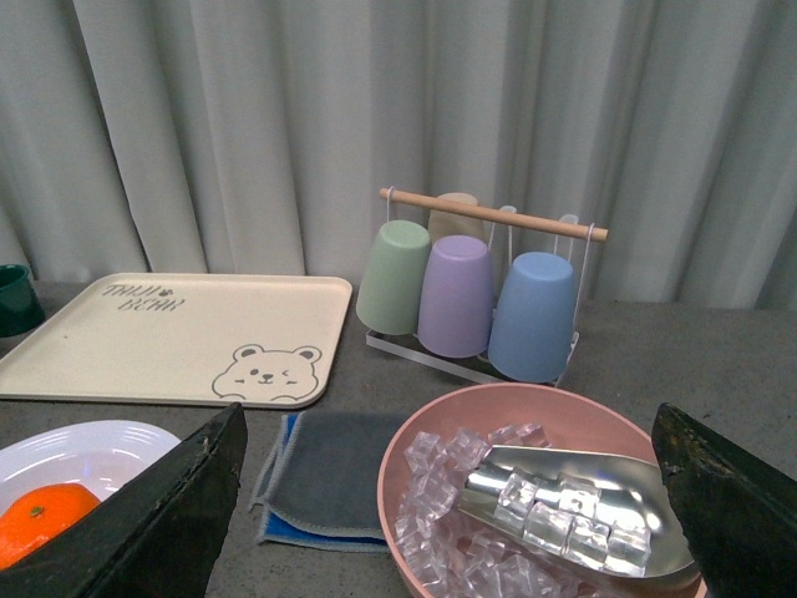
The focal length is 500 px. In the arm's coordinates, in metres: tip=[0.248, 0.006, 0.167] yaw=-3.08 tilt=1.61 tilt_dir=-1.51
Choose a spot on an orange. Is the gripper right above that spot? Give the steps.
Orange: pixel (44, 518)
Spot straight below the gripper: below the picture
Error right in the picture: about -0.258 m
Error up in the picture: about 0.150 m
Picture right, in the arm's axes = (cos(yaw), sin(yaw)) = (cos(-3.08), sin(-3.08)) = (-0.998, -0.062)
Picture up, in the arm's axes = (-sin(yaw), cos(yaw)) = (0.062, -0.998)
Move = error right * picture right + error up * picture up = -0.258 * (-0.998, -0.062) + 0.150 * (0.062, -0.998) = (0.267, -0.134) m
Goal = tip + move = (0.248, 0.006) + (0.267, -0.134) = (0.515, -0.128) m
Length of the move = sqrt(0.267^2 + (-0.134)^2) = 0.299 m
Lined up (within 0.02 m)? 0.299 >= 0.02, so no
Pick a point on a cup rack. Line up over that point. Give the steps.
Cup rack: pixel (498, 216)
Spot straight below the gripper: below the picture
Error right in the picture: about 0.089 m
Error up in the picture: about 0.416 m
Picture right, in the arm's axes = (cos(yaw), sin(yaw)) = (cos(-3.08), sin(-3.08)) = (-0.998, -0.062)
Picture up, in the arm's axes = (-sin(yaw), cos(yaw)) = (0.062, -0.998)
Move = error right * picture right + error up * picture up = 0.089 * (-0.998, -0.062) + 0.416 * (0.062, -0.998) = (-0.063, -0.421) m
Goal = tip + move = (0.248, 0.006) + (-0.063, -0.421) = (0.185, -0.415) m
Length of the move = sqrt((-0.063)^2 + (-0.421)^2) = 0.426 m
Lined up already (within 0.02 m)? 0.426 >= 0.02, so no
